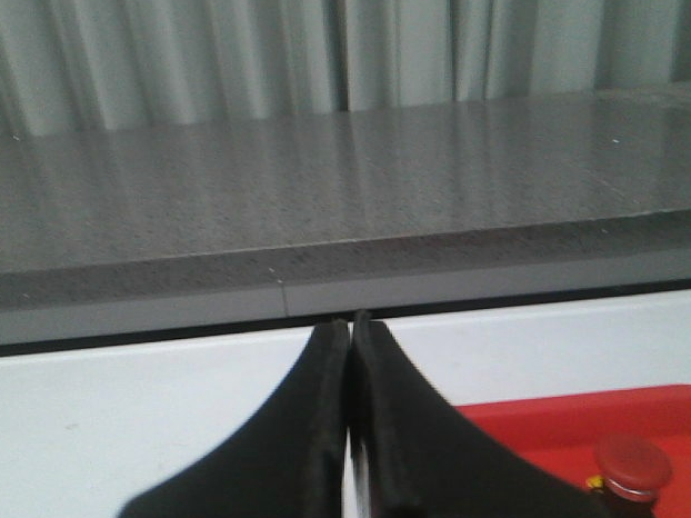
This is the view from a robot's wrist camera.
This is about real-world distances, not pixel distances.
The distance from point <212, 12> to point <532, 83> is 67.0cm.
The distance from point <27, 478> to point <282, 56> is 88.3cm.
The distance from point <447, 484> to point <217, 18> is 112.4cm.
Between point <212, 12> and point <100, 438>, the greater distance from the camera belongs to point <212, 12>.
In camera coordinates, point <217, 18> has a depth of 104.0cm.
